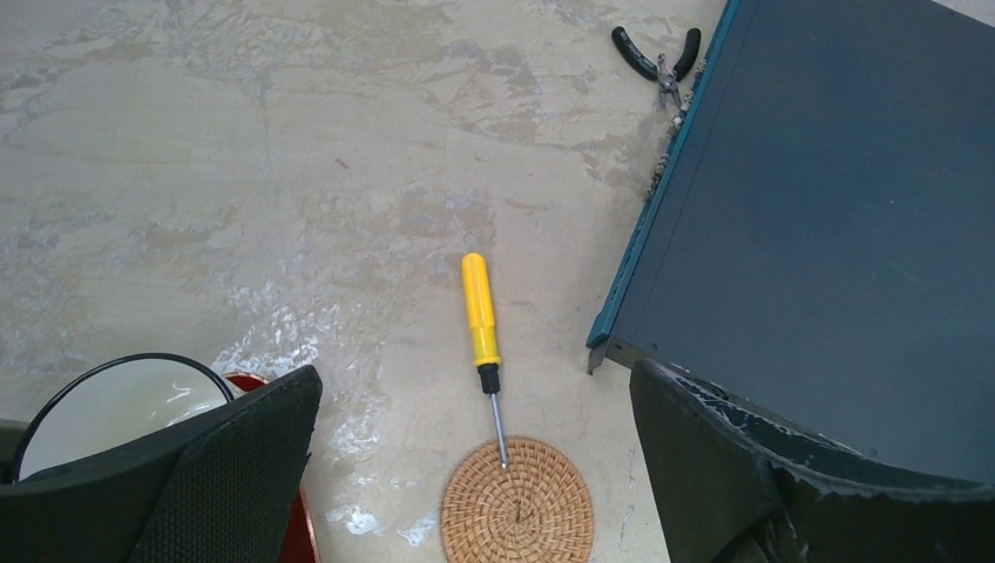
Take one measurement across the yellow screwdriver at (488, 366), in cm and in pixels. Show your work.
True size ~ 14.5 cm
Edges: (471, 253), (503, 467)
Size in pixels = sqrt((503 - 471)**2 + (467 - 253)**2) = 216 px
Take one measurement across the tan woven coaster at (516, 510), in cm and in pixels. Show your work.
True size ~ 9.4 cm
Edges: (442, 500), (589, 500)
Size in pixels = 589 - 442 = 147 px
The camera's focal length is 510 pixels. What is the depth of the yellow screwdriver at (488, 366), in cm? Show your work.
Depth = focal length * true size / size in pixels = 510 * 14.5 / 216 = 34.2 cm
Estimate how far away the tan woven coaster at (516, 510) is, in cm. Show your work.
Depth = focal length * true size / size in pixels = 510 * 9.4 / 147 = 32.6 cm
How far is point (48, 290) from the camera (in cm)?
33.0
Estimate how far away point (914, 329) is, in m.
0.352
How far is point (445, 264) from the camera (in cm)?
37.0
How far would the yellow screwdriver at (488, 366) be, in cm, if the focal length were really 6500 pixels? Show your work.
Depth = focal length * true size / size in pixels = 6500 * 14.5 / 216 = 436.3 cm
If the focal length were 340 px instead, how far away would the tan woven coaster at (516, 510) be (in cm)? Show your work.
Depth = focal length * true size / size in pixels = 340 * 9.4 / 147 = 21.7 cm
